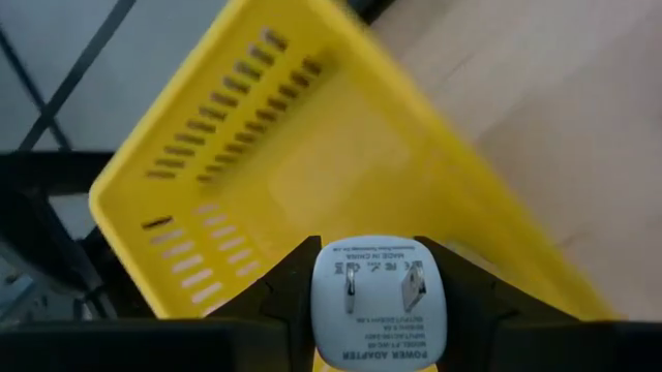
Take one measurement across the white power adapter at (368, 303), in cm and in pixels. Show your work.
Actual size ≈ 3.1 cm
Endpoints: (311, 303), (445, 303)
Size in the image = 445 − 311 = 134 px
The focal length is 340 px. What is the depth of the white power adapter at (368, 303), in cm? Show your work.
Depth = focal length × actual size / size in the image = 340 × 3.1 / 134 = 7.9 cm
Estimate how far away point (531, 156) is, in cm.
11.7
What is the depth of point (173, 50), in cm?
95.9
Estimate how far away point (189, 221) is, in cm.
14.2
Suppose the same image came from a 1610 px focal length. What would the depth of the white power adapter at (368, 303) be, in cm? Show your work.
Depth = focal length × actual size / size in the image = 1610 × 3.1 / 134 = 37.2 cm
